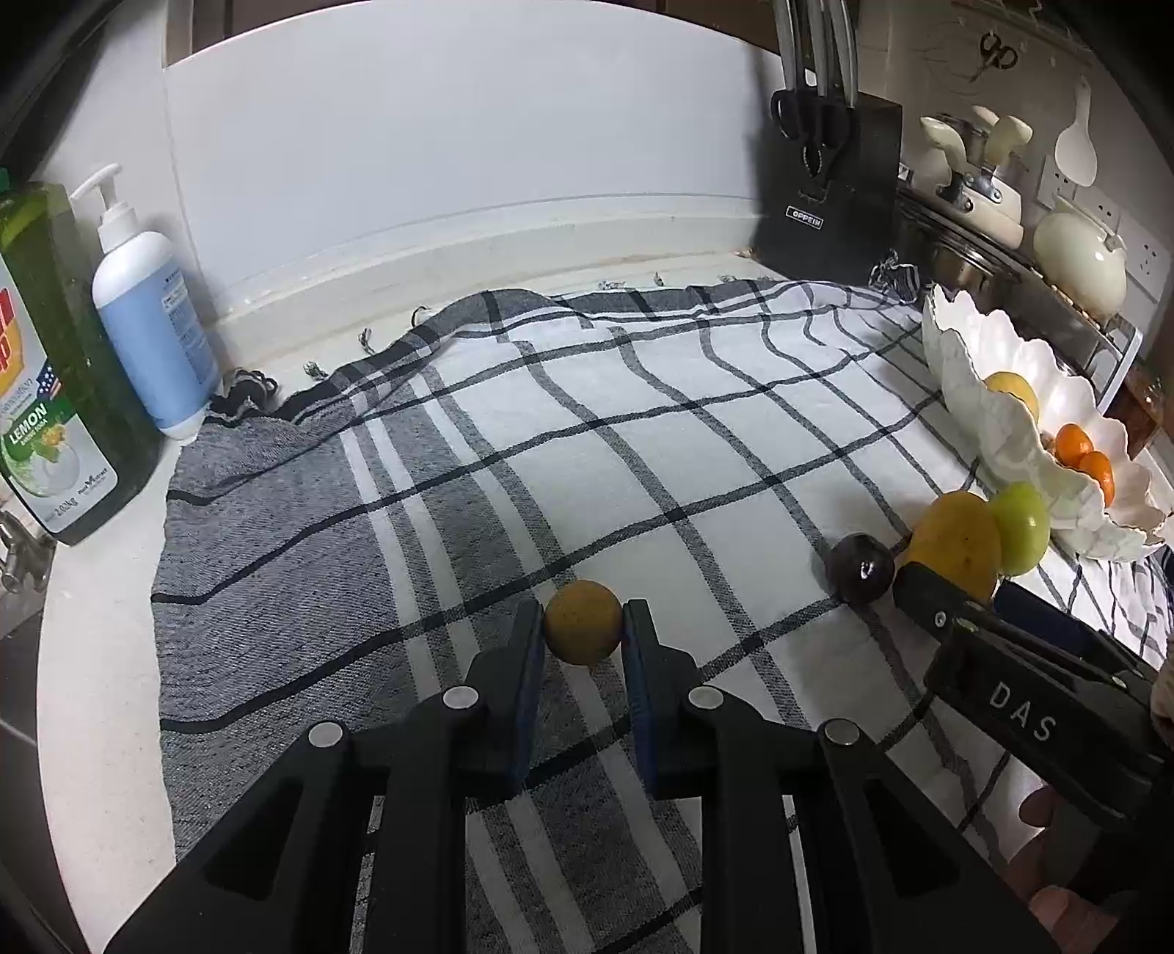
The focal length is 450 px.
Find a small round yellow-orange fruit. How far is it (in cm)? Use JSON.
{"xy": [585, 617], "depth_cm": 10.8}
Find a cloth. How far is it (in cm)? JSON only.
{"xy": [682, 448], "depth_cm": 20.9}
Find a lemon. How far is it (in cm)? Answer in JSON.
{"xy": [955, 538], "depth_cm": 13.8}
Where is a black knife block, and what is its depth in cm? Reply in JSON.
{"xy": [813, 233], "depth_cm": 33.7}
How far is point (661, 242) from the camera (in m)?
0.37
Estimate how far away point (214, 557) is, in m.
0.15
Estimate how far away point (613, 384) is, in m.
0.24
